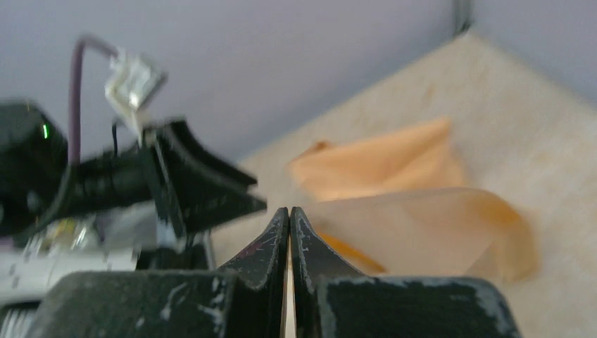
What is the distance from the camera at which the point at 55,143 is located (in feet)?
0.775

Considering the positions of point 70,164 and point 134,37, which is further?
point 134,37

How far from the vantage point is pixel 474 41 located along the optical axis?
2.066 ft

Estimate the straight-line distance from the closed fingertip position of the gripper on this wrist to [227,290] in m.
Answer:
0.116

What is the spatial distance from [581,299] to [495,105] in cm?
32.1

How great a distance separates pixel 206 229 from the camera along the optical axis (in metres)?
0.281

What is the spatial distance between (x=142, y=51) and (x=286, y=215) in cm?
54.6

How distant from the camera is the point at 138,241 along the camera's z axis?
713mm

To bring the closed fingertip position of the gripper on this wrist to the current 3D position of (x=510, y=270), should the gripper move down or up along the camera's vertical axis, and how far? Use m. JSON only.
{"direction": "down", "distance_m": 0.109}

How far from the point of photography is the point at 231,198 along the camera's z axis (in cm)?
28.1

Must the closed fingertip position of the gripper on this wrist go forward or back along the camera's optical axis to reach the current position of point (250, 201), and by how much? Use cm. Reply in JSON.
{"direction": "forward", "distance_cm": 13.8}

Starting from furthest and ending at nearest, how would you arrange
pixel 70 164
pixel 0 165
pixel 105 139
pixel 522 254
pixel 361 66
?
pixel 361 66
pixel 105 139
pixel 522 254
pixel 70 164
pixel 0 165

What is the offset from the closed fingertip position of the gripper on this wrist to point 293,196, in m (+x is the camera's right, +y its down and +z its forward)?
(-0.007, 0.030, 0.461)

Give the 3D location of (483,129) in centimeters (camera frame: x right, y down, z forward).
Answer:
(32.0, -7.1, 52.3)

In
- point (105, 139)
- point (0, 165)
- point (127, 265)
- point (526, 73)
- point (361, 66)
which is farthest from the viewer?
point (361, 66)

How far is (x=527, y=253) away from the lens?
39.8 cm

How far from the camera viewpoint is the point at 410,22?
683 mm

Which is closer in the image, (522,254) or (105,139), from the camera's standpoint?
(522,254)

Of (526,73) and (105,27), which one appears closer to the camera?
(105,27)

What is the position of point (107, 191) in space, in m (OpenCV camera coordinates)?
(-0.172, 0.018, 0.271)

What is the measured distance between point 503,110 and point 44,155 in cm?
63.3

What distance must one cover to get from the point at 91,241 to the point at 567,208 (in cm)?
95.3

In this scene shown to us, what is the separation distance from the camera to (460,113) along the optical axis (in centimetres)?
55.7

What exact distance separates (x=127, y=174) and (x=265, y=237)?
220mm

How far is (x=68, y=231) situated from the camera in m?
0.766

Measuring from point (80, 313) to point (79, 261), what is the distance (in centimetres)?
54.4

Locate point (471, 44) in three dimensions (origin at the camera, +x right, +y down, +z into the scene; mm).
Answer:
(360, -263, 629)
